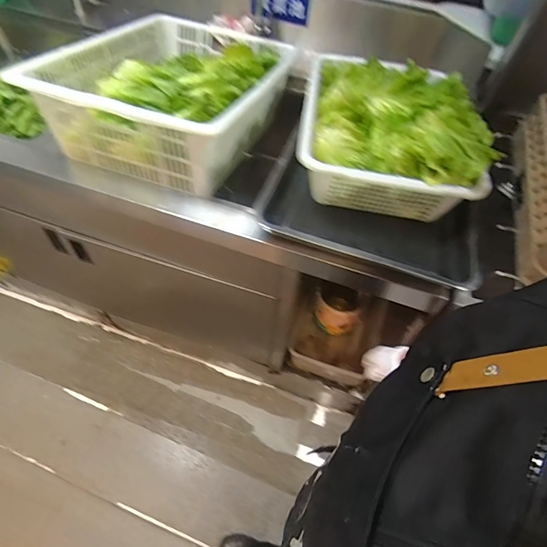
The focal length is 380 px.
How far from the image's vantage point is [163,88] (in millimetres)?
806

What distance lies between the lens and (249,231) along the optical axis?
0.696 m

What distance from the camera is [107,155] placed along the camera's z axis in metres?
0.748

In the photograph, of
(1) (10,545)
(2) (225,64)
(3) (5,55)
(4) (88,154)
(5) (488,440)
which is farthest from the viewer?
(3) (5,55)

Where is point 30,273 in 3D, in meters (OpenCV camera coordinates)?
(-0.853, -0.001, 1.325)

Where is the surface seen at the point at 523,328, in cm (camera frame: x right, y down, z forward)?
(16.1, 3.5, 24.3)

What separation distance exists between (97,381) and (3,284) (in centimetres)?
56.8

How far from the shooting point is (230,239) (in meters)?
0.714

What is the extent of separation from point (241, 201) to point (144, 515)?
998 millimetres

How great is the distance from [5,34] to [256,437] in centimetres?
154.1

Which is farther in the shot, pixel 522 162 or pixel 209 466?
pixel 209 466

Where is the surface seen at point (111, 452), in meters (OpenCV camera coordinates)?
(-0.528, 0.583, 1.232)

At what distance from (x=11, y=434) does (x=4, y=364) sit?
261mm

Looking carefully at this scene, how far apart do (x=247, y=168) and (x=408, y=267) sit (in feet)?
2.512

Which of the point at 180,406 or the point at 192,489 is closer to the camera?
the point at 192,489

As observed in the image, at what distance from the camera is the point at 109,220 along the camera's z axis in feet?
2.696

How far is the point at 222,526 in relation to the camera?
1.128 meters

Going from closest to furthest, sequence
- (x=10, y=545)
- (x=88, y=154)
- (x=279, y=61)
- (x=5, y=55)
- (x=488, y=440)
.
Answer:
(x=488, y=440)
(x=88, y=154)
(x=279, y=61)
(x=10, y=545)
(x=5, y=55)

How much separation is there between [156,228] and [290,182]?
0.288 m

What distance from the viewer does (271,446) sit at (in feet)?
4.155

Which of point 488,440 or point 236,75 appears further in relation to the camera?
point 236,75

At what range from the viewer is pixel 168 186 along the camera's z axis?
0.754 meters

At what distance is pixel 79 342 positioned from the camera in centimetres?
144.4
